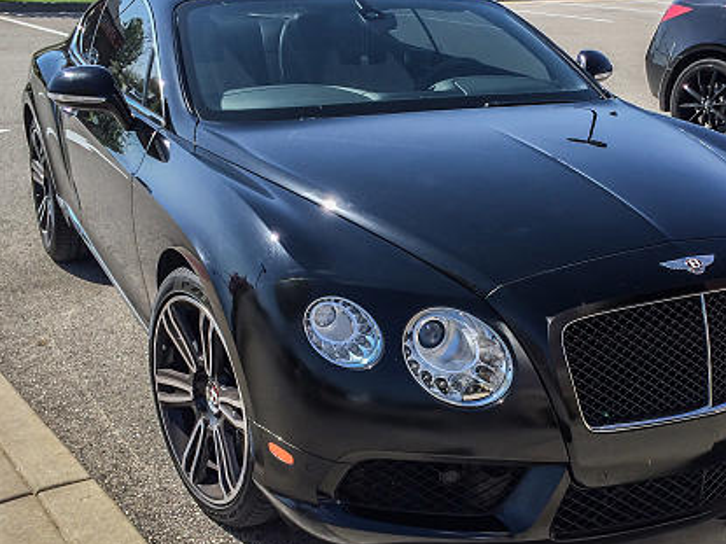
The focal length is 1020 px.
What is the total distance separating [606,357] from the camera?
2.56m

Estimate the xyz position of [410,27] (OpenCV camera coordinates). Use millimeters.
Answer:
(200, -1028, 4295)

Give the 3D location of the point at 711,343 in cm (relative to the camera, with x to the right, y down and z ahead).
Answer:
(92, 19, 265)

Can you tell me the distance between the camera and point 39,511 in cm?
324

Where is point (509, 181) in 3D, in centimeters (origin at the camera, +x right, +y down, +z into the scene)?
(45, -28, 310)

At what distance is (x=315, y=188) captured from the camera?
3.04 metres

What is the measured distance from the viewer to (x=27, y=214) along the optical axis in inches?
266

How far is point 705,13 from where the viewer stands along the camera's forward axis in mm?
8189

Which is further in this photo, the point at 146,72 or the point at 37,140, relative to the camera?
the point at 37,140

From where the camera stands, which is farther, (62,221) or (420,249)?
(62,221)

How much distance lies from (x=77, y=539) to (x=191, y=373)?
0.59 m

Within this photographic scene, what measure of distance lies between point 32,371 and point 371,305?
232cm

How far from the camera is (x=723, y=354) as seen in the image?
2.66m

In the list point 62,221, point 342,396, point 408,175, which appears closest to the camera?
point 342,396

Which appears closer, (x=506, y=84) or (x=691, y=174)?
(x=691, y=174)

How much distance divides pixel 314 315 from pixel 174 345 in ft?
2.95

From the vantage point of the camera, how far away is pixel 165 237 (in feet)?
11.0

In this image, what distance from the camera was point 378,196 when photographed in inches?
117

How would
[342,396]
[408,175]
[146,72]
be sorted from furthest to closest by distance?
[146,72], [408,175], [342,396]

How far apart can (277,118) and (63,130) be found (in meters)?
1.65

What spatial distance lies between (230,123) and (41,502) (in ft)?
4.56

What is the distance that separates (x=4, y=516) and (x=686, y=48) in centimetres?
683

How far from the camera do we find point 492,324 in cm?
253
